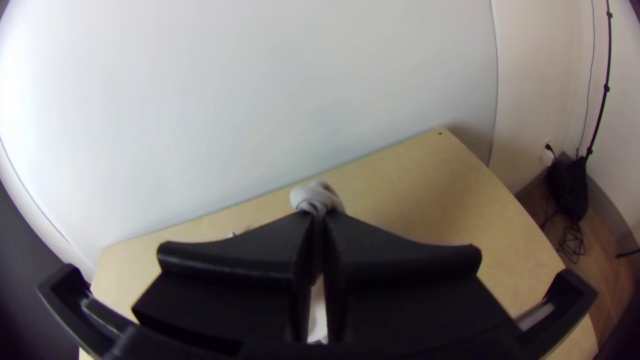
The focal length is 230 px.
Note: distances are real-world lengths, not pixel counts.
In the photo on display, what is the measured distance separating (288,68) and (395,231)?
0.33m

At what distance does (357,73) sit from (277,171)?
0.27m

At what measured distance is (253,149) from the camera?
465 millimetres

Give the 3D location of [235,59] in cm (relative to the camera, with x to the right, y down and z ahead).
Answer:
(-14.7, -16.4, 36.3)

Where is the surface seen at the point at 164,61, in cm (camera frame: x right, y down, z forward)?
(-28.5, -16.7, 32.9)

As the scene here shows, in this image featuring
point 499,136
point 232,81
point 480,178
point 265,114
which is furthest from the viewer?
point 499,136

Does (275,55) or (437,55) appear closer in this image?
(275,55)

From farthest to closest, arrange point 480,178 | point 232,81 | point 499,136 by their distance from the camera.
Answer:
point 499,136 > point 232,81 > point 480,178

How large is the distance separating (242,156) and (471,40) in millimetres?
599

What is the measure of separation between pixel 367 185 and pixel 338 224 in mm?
344

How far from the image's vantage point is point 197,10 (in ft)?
0.98

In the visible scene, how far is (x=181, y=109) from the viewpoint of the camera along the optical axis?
0.39 metres

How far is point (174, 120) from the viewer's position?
0.39 meters

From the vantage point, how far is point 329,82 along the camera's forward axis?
1.380 feet

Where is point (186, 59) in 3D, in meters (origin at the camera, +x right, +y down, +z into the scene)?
(-0.239, -0.167, 0.339)

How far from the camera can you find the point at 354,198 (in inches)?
15.56

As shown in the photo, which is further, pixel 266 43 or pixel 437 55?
pixel 437 55

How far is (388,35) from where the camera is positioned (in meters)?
0.39

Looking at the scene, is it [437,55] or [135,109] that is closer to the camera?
[135,109]

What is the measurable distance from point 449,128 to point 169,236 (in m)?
0.79

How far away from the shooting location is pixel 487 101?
513 mm

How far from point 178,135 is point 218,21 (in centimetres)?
24.2

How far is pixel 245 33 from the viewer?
34.1 centimetres
